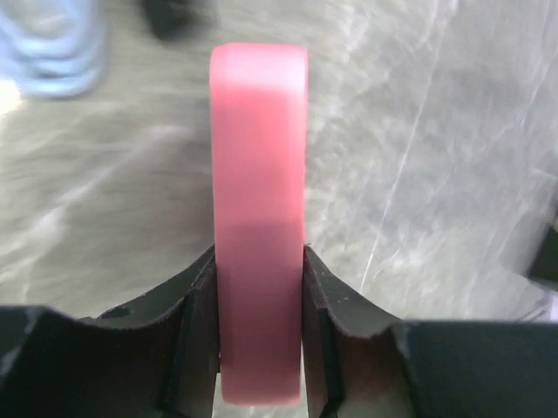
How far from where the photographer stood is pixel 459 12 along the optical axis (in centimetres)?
33.1

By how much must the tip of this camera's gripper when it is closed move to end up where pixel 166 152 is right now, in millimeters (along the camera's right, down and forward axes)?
(-60, -52, 53)

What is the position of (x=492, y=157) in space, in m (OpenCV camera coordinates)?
(0.265, -0.067, 0.418)

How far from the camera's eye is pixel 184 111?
203 mm

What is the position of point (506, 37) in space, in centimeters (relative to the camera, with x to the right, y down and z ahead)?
(26.3, -20.0, 38.7)

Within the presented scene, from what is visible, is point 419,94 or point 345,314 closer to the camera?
point 345,314

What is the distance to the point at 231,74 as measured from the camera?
0.102 m

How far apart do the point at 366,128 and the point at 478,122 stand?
0.184 m

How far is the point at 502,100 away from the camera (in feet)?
1.335

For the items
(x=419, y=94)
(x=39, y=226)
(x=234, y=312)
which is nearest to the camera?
(x=234, y=312)

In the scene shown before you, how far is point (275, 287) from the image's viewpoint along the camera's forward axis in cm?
11.2

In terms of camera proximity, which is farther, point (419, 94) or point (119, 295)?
point (419, 94)

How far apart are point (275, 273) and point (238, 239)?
1.7 centimetres

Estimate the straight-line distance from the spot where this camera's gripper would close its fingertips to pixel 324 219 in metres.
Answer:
0.140

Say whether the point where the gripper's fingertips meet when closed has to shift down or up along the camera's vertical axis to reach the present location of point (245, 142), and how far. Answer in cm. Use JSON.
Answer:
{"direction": "up", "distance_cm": 3.9}

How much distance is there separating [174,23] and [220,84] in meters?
0.119

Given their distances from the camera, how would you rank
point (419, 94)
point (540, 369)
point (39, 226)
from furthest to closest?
point (419, 94), point (39, 226), point (540, 369)

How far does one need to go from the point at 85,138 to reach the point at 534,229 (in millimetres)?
628

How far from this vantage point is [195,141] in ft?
0.690

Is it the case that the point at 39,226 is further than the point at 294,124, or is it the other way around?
the point at 39,226

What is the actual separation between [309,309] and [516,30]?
0.468m

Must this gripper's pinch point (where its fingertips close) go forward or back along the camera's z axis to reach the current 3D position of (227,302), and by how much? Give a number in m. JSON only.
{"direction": "back", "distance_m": 0.037}

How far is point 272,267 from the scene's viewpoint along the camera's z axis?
111 mm

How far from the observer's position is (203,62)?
0.204 m

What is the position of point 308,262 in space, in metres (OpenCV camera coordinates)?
(0.010, 0.018, 0.118)

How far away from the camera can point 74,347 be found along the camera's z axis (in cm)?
4.1

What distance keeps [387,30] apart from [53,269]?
11.69 inches
